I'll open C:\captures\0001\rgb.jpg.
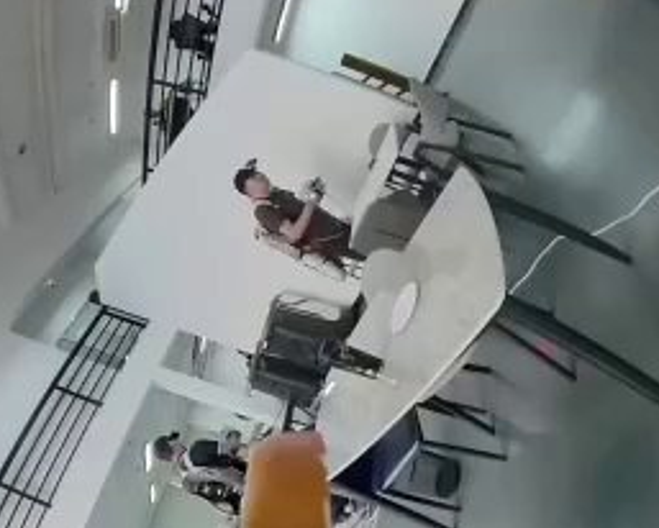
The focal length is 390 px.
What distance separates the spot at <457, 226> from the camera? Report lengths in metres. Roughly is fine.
1.0

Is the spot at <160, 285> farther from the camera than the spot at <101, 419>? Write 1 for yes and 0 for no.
1

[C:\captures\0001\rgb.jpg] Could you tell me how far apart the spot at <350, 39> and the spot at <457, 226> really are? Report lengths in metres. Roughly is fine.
4.7

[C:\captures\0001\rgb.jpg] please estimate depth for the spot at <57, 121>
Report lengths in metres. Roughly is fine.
5.9

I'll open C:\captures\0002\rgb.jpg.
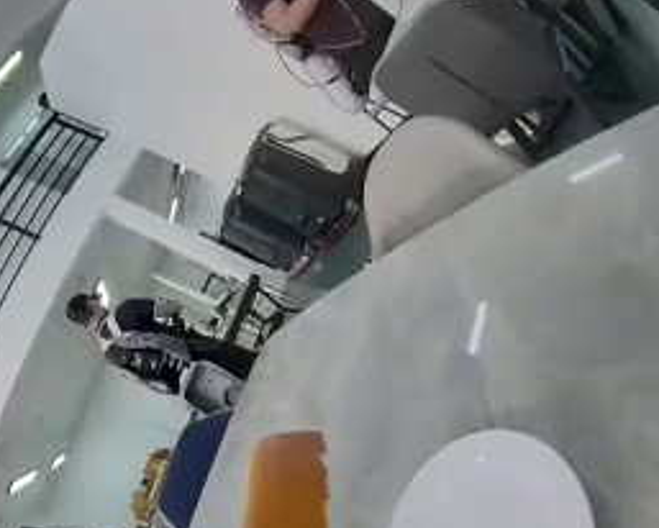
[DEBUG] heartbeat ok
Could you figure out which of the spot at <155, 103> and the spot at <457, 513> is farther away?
spot at <155, 103>

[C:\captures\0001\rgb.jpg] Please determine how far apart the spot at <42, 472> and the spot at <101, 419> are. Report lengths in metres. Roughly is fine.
1.0

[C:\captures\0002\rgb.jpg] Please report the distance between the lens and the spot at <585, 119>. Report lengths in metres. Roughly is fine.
1.5

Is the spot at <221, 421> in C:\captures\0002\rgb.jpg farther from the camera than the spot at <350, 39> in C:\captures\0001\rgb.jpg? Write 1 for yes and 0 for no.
0

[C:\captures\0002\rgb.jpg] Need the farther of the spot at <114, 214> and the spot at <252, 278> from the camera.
spot at <114, 214>

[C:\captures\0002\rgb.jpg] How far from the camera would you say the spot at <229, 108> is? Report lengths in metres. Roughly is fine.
3.5

